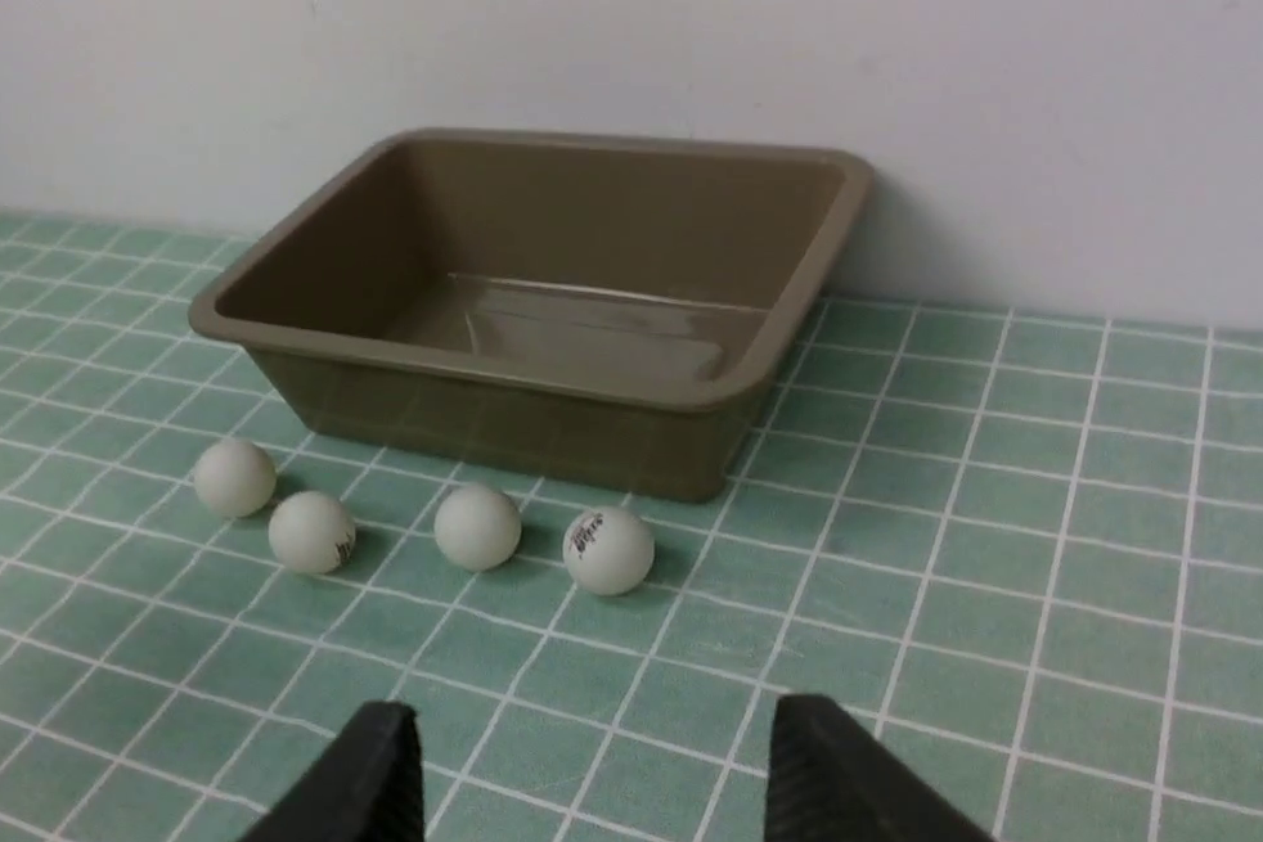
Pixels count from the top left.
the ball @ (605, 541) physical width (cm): 4.0
